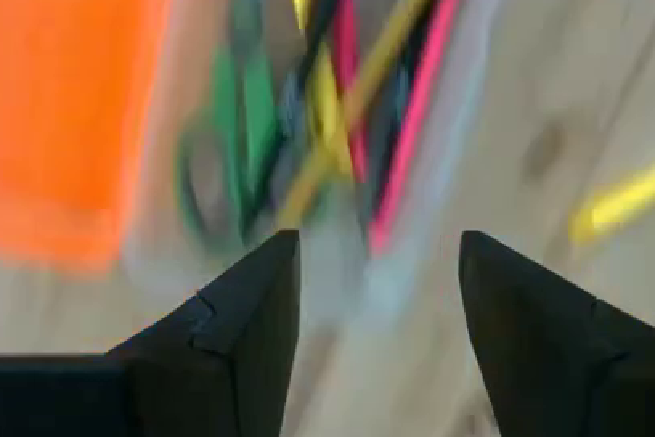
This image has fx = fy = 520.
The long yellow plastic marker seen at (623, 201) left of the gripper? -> no
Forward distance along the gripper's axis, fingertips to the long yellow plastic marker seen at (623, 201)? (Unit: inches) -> 6.2 inches
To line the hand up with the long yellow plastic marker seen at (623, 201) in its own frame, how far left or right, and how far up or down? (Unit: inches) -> 5.5 inches right, 2.2 inches down
